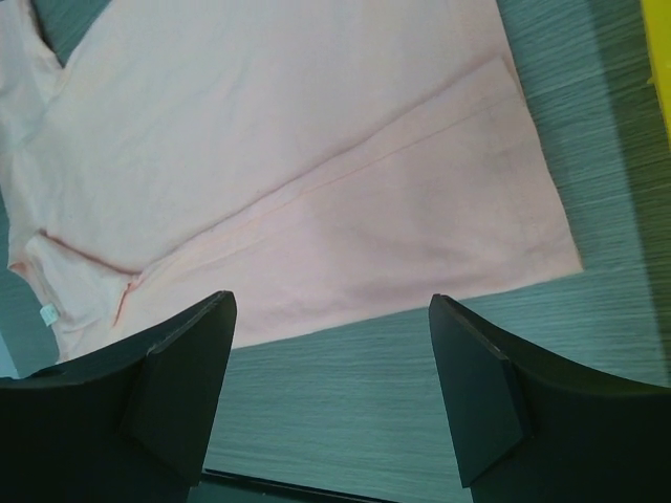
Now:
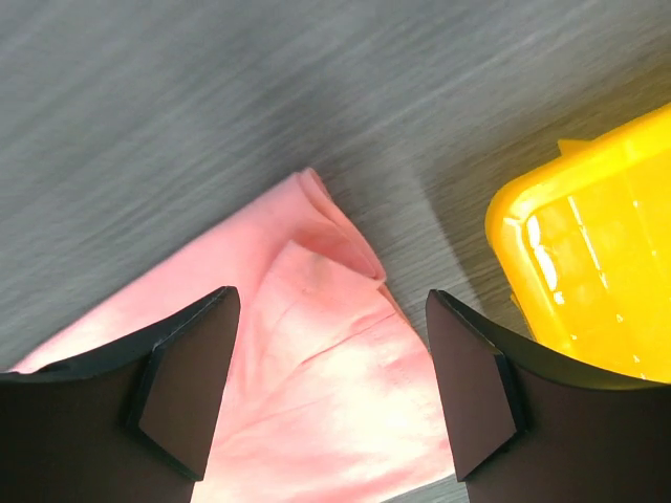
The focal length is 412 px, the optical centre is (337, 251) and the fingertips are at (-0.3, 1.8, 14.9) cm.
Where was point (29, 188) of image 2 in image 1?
out of view
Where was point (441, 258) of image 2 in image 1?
[581, 44]
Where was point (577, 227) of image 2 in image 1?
out of view
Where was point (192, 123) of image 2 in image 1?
out of view
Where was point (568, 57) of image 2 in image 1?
out of view
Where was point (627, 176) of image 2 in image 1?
out of view
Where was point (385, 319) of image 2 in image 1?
[505, 100]
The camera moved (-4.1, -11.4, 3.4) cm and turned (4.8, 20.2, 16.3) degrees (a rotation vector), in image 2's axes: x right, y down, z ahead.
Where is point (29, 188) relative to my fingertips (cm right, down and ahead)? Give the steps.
In image 1: out of view, so can't triangulate
Depth ≈ 22.7 cm
Right of the camera ≈ -17.2 cm
Down from the camera ≈ -3.5 cm
From the fingertips = (right, down, depth) - fingertips = (-17.2, -3.5, 22.7) - (-0.3, 1.8, 14.9) = (-16.9, -5.3, 7.8) cm
If I closed now, would that point be between the fingertips? no
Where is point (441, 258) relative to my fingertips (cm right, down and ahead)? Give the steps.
In image 1: (581, 44)
Lens distortion: small
Corrected for the turn = (581, 44) rotated by (-4.8, -20.2, -16.3) degrees = (358, 72)
Shift in y = 72 - 258 = -186 px
Pixels from centre = 72 - 251 = -179 px
Depth = (focal length · move down - pixels from centre · move ahead) / shift = (412 · (-11.4) - (-179) · 3.4) / (-186) = (-4696.8 - (-608.6)) / (-186) = -4088.2 / (-186) = 22.0 cm
Right of the camera = (x - centre x) · depth / focal length = (441 - 337) · 22.0 / 412 = 5.6 cm
Down from the camera = (y - centre y) · depth / focal length = (258 - 251) · 22.0 / 412 = 0.4 cm
From the fingertips = (right, down, depth) - fingertips = (5.6, 0.4, 22.0) - (-0.3, 1.8, 14.9) = (5.9, -1.4, 7.1) cm
If I closed now, would that point be between the fingertips? no
